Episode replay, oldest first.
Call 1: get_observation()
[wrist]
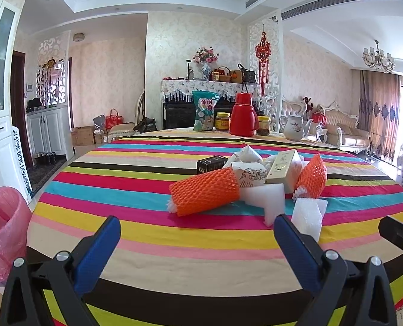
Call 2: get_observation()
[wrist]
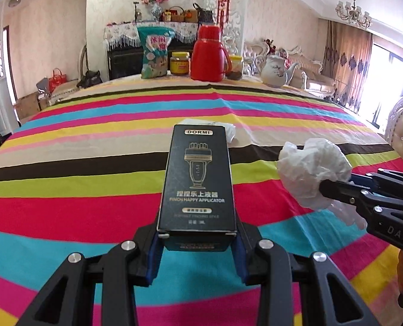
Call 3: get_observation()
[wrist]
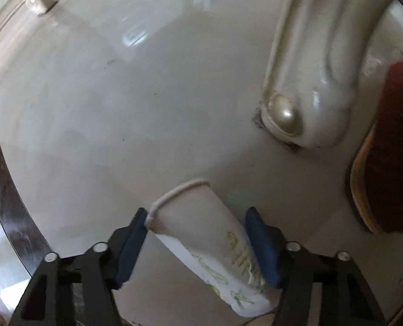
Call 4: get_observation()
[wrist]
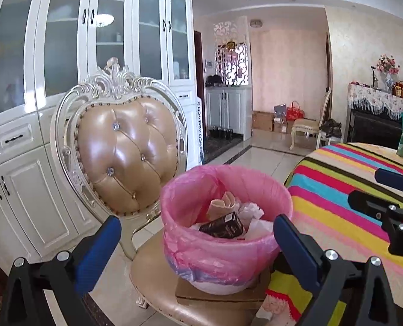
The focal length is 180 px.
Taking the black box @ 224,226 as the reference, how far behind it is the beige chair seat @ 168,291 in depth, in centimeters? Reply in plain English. The camera's distance to the beige chair seat @ 168,291 is greater than its distance to the black box @ 224,226 by 7.7 centimeters.
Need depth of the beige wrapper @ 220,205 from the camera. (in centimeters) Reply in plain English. From the viewpoint of this photo, the beige wrapper @ 220,205 is 40.0 centimeters away.
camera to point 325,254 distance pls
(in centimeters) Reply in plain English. Seen from the camera, point 325,254 lies at a depth of 6.3 centimeters.
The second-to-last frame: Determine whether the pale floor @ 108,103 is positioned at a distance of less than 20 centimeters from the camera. yes
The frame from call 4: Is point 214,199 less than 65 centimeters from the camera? yes
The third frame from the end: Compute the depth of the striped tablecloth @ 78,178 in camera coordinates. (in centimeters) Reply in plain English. Seen from the camera, the striped tablecloth @ 78,178 lies at a depth of 21.9 centimeters.
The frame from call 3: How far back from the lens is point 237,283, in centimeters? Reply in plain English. From the lens, point 237,283 is about 8.9 centimeters away.
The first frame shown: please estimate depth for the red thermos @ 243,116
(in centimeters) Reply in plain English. Looking through the camera, the red thermos @ 243,116 is about 91.0 centimeters away.
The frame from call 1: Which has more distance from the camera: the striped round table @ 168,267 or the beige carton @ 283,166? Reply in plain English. Of the beige carton @ 283,166 and the striped round table @ 168,267, the more remote from the camera is the beige carton.
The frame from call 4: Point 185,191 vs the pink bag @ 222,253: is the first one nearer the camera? no
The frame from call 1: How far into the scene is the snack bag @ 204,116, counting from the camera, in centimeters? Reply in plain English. The estimated depth of the snack bag @ 204,116 from the camera is 99.3 centimeters.
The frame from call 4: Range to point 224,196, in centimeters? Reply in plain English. The distance from the camera to point 224,196 is 42.5 centimeters.
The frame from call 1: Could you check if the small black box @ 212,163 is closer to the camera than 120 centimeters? yes
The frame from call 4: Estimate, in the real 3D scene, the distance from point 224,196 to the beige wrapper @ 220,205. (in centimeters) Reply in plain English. The distance separating point 224,196 and the beige wrapper @ 220,205 is roughly 3.1 centimeters.
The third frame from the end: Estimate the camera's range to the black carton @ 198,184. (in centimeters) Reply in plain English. The black carton @ 198,184 has a depth from the camera of 10.1 centimeters.
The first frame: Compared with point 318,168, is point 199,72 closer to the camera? no
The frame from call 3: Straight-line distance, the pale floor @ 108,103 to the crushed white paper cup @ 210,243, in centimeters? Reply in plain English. The crushed white paper cup @ 210,243 lies at a distance from the pale floor @ 108,103 of about 13.8 centimeters.
